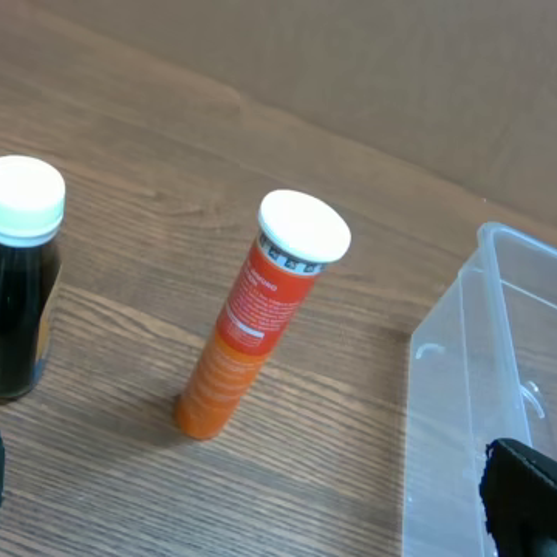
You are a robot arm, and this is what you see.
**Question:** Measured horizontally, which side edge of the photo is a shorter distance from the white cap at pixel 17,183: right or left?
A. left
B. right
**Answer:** A.

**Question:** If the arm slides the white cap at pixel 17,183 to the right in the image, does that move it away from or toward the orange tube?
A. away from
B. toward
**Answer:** B.

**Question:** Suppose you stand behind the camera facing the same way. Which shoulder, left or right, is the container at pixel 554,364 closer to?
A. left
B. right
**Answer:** B.

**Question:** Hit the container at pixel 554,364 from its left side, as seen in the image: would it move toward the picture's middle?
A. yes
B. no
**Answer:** B.

